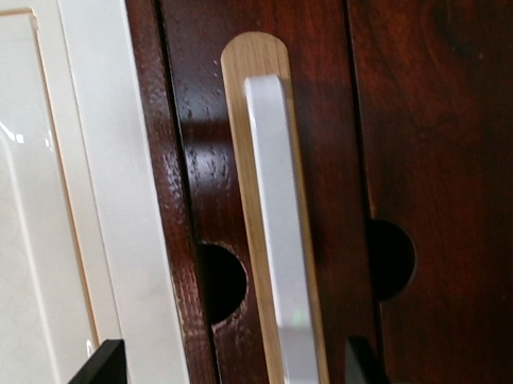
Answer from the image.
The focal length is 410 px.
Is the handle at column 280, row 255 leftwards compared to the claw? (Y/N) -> N
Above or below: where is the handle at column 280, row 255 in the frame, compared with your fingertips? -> above
